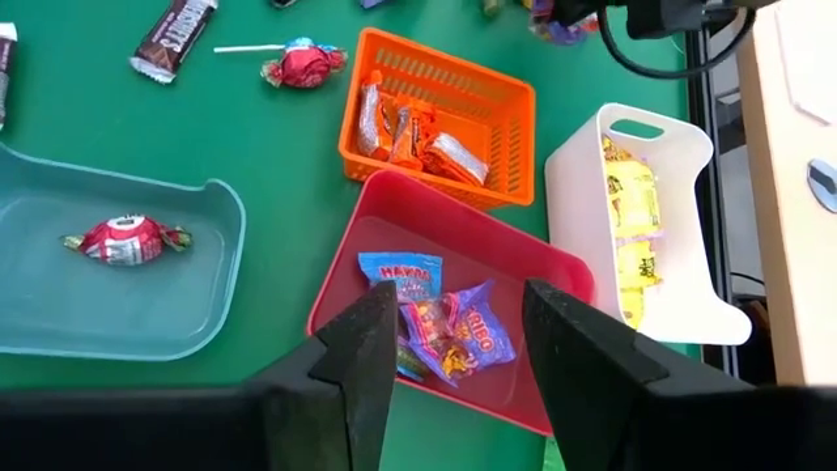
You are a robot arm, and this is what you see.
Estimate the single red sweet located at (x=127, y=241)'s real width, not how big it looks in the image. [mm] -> roughly 31 millimetres
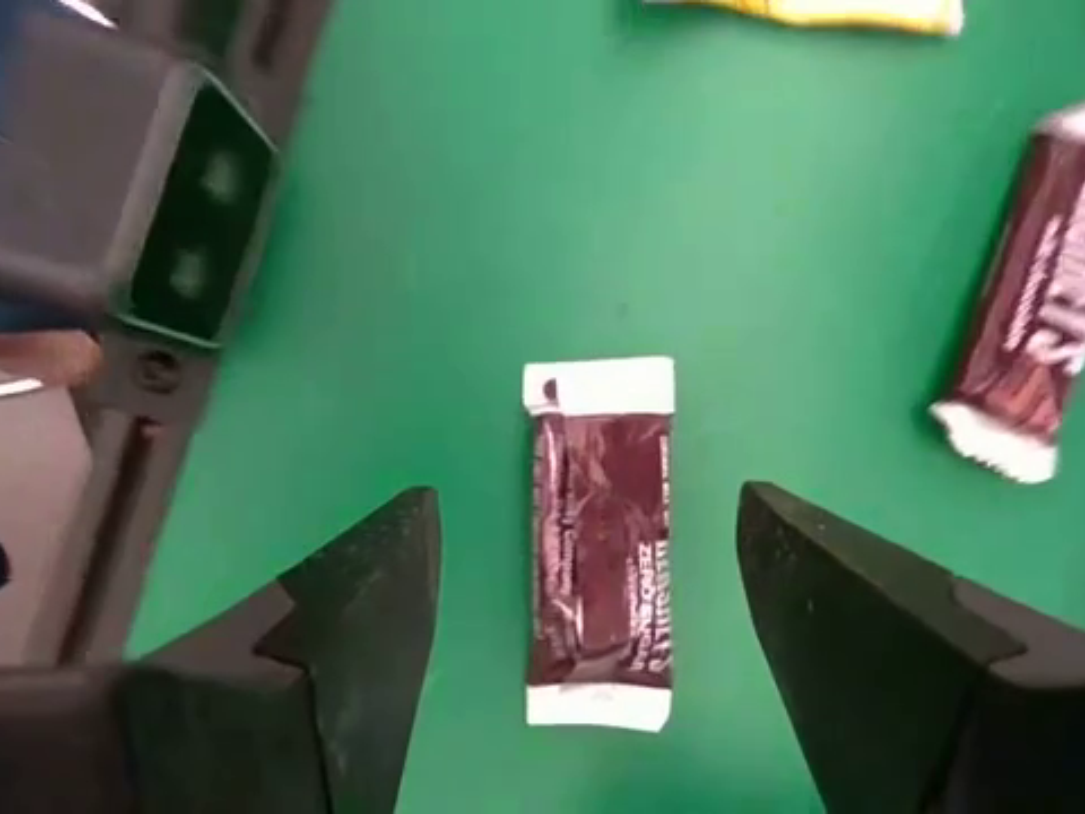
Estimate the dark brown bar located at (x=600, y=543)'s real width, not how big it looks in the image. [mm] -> roughly 28 millimetres
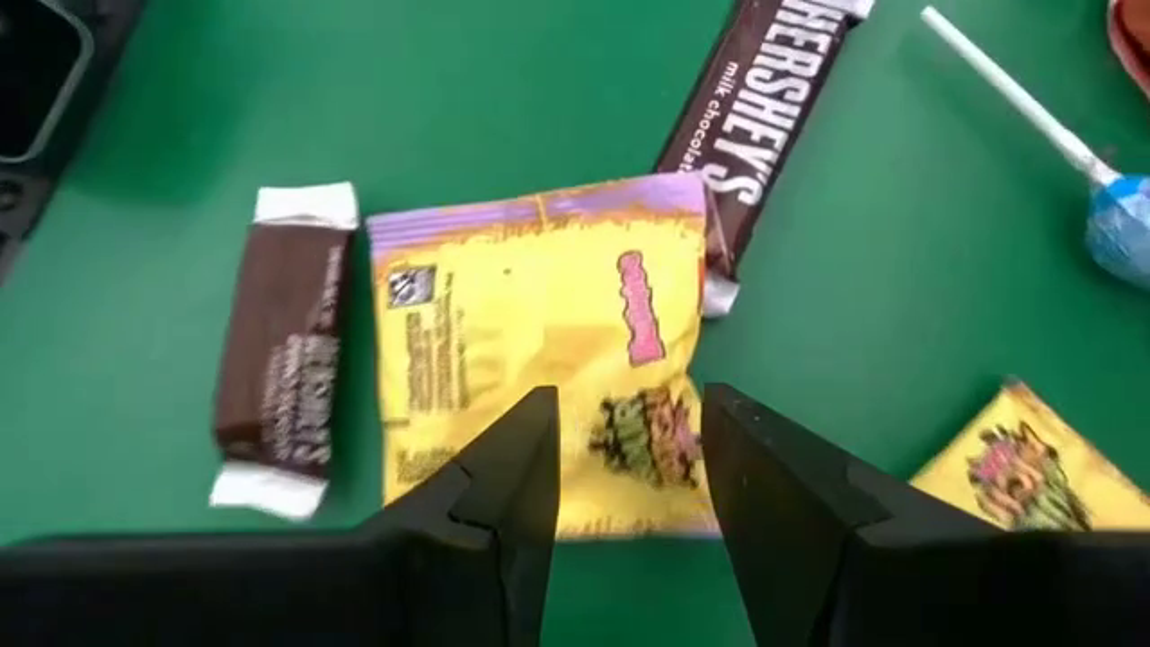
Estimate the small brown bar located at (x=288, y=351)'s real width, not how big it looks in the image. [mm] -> roughly 26 millimetres
